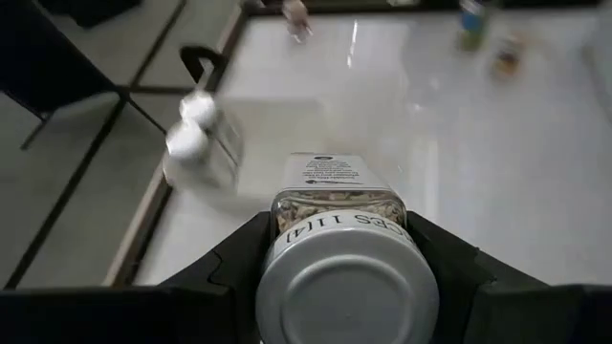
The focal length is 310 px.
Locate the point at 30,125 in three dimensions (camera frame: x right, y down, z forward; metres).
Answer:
(-1.840, -0.324, 2.026)

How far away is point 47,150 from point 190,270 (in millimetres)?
2395

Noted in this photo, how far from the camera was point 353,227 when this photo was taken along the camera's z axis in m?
0.074

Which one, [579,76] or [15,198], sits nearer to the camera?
[579,76]

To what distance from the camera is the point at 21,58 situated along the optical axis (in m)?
1.388

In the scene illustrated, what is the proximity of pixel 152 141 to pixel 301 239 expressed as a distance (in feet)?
6.124

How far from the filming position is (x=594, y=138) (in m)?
0.380

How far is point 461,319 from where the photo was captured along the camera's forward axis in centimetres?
6.9

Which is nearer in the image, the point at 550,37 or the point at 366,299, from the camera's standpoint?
the point at 366,299

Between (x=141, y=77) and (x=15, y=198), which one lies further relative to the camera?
(x=141, y=77)

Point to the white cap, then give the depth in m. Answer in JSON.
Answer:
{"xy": [346, 290], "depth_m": 0.074}

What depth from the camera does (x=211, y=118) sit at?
380mm

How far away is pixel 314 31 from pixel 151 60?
192.9cm

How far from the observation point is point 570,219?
0.342 m

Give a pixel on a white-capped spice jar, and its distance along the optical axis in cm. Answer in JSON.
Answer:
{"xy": [334, 195], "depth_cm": 9.8}

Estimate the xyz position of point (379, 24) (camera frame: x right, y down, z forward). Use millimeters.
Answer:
(128, -271, 555)

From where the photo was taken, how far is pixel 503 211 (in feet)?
1.178

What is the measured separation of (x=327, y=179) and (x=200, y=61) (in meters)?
0.584

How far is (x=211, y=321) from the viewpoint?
0.056 metres
